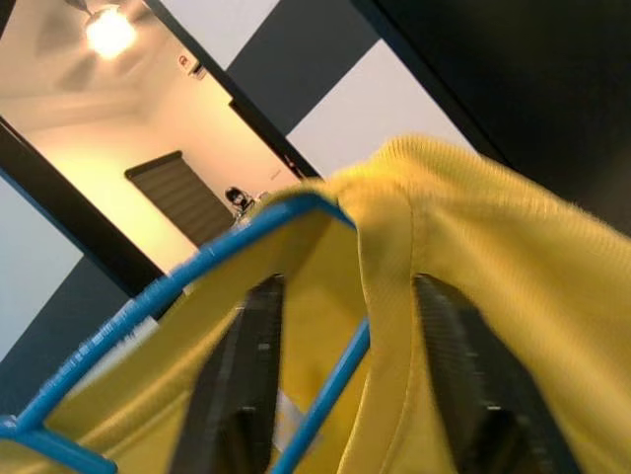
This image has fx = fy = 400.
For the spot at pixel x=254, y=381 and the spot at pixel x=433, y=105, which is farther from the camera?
Looks like the spot at pixel x=433, y=105.
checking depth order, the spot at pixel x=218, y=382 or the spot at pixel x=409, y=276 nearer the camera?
The spot at pixel x=218, y=382 is closer to the camera.
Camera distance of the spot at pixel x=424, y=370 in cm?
Its depth is about 10.7 centimeters.
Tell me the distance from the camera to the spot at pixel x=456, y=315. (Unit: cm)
Estimated at 8.8 centimeters.
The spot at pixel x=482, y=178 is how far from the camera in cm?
I'd estimate 11.0 centimeters.
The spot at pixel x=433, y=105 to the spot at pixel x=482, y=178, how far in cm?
About 86.7 centimeters.
